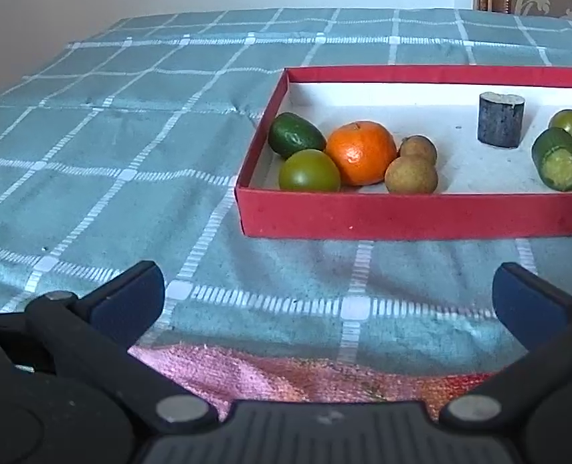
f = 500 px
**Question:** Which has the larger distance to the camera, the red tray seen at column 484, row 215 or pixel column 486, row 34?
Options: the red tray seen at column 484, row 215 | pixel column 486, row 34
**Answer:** pixel column 486, row 34

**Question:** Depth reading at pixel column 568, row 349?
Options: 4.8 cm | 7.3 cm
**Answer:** 7.3 cm

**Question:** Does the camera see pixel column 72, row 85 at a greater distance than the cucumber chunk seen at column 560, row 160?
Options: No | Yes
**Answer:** Yes

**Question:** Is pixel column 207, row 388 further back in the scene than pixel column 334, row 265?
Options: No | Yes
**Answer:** No

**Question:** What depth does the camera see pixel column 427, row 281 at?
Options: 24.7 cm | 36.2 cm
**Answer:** 24.7 cm

